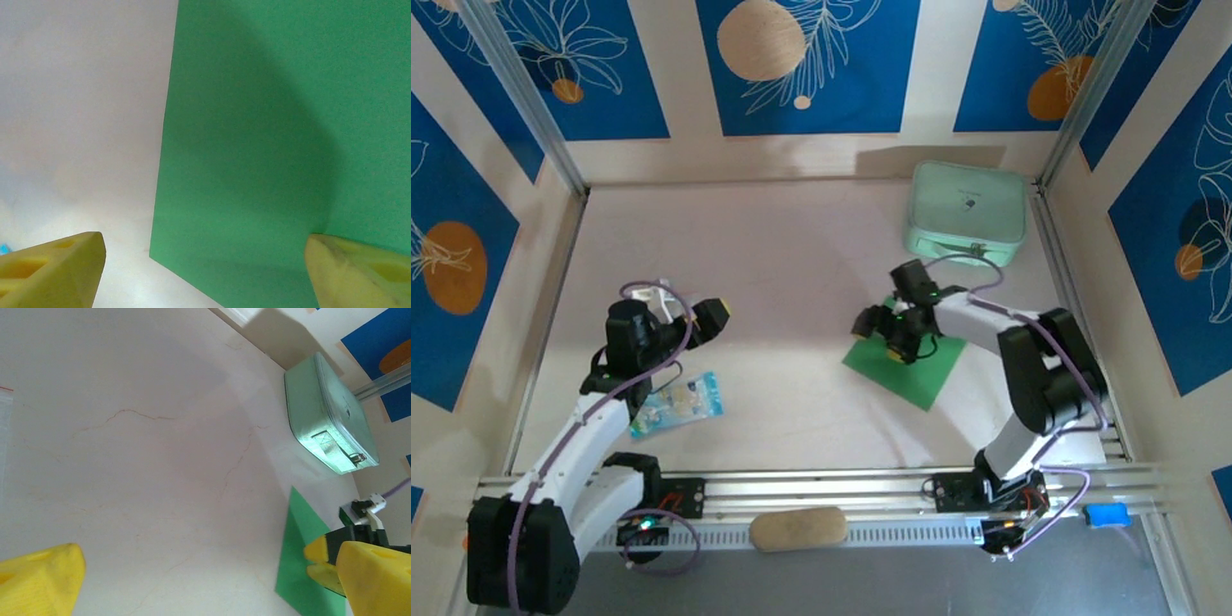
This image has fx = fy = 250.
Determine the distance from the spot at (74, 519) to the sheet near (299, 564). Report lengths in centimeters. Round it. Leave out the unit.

33

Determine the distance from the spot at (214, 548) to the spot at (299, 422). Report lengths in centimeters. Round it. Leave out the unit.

36

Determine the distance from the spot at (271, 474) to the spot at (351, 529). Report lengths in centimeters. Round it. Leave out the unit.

14

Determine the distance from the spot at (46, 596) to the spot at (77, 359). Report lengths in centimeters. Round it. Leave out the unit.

24

